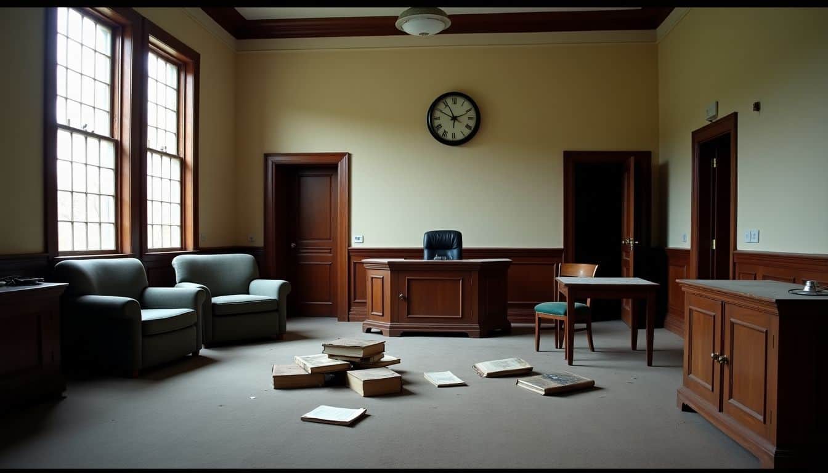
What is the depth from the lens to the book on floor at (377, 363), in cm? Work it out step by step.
Edge pixels: (354, 364), (401, 360)
True span parallel to the image plane ~ 36.8 cm
Apparent span = sqrt((401 - 354)**2 + (364 - 360)**2) = 47 px
Focal length ~ 560 px
Distance = focal length * true span / apparent span = 560 * 36.8 / 47 = 438.5 cm
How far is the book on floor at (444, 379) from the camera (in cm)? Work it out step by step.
Edge pixels: (423, 373), (465, 385)
True span parallel to the image plane ~ 33.2 cm
Apparent span = sqrt((465 - 423)**2 + (385 - 373)**2) = 44 px
Distance = focal length * true span / apparent span = 560 * 33.2 / 44 = 422.5 cm
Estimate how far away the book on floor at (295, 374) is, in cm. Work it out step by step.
Edge pixels: (271, 377), (324, 374)
True span parallel to the image plane ~ 38.7 cm
Apparent span = sqrt((324 - 271)**2 + (377 - 374)**2) = 53 px
Distance = focal length * true span / apparent span = 560 * 38.7 / 53 = 408.9 cm
